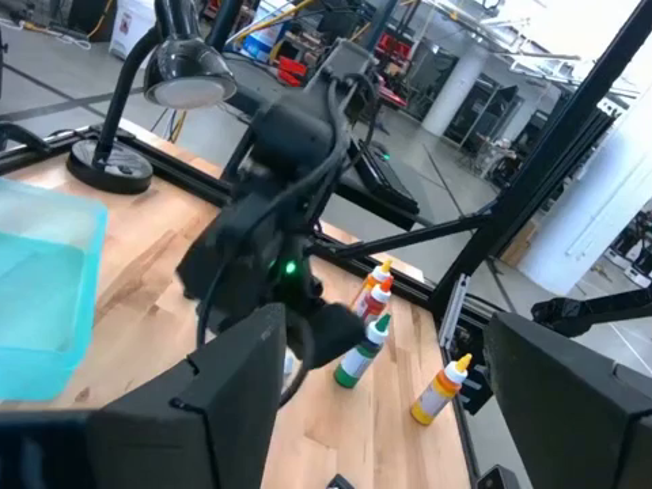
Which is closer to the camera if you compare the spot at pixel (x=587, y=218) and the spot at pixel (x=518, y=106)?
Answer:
the spot at pixel (x=587, y=218)
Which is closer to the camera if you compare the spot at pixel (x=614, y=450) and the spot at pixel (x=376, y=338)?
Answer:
the spot at pixel (x=614, y=450)
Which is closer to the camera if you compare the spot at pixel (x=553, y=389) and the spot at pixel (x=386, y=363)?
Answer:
the spot at pixel (x=553, y=389)
